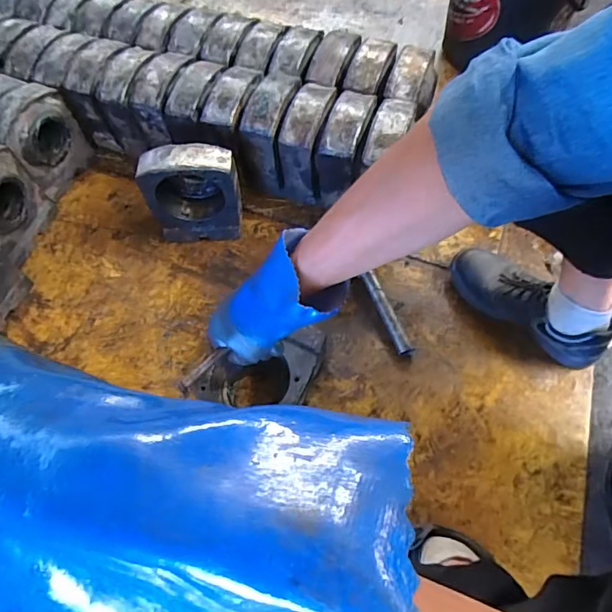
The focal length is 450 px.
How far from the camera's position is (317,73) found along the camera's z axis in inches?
33.32

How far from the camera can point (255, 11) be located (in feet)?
4.130

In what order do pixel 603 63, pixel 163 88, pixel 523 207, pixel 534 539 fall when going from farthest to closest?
pixel 163 88, pixel 534 539, pixel 523 207, pixel 603 63

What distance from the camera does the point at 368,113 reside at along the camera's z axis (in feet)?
2.528

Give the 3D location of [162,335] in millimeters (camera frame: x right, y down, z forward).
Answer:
(-256, 51, 806)

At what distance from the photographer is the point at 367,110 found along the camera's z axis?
779 millimetres

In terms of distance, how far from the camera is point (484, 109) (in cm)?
27.3

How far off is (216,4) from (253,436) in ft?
5.001

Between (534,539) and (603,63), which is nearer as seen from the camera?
(603,63)

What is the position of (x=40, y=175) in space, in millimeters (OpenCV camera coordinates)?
(-537, -265, 905)

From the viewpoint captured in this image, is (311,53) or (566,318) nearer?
(566,318)

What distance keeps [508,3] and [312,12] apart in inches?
21.93

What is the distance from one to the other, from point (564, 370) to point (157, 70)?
91.5cm

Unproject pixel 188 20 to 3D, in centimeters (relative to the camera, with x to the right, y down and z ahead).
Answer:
(-24.8, -60.3, 93.5)

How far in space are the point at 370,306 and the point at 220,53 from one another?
0.595 meters

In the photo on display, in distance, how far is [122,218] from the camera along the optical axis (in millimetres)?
926

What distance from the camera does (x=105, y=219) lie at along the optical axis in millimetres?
928

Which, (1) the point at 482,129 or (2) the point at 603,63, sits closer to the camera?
(2) the point at 603,63

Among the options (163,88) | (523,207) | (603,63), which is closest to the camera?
(603,63)

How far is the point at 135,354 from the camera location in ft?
2.586

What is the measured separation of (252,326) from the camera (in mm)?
473

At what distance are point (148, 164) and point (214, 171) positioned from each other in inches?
4.56

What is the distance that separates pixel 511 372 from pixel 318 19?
3.562 ft
